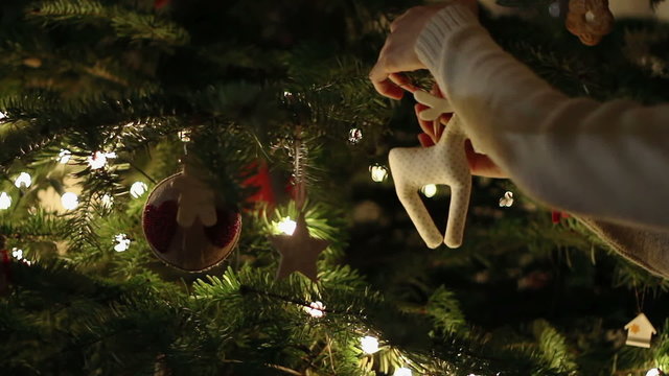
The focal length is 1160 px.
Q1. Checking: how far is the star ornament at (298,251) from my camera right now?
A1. Its depth is about 119.0 centimetres.

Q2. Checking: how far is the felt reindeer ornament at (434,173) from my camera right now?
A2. Its depth is about 101.8 centimetres.

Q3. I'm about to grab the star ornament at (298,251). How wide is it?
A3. Around 5.7 centimetres, I'd say.

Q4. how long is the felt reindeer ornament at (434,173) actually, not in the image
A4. Roughly 13.5 centimetres.

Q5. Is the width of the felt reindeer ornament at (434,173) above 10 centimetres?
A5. no

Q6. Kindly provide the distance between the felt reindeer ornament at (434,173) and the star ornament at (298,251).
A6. I get 22.6 centimetres.

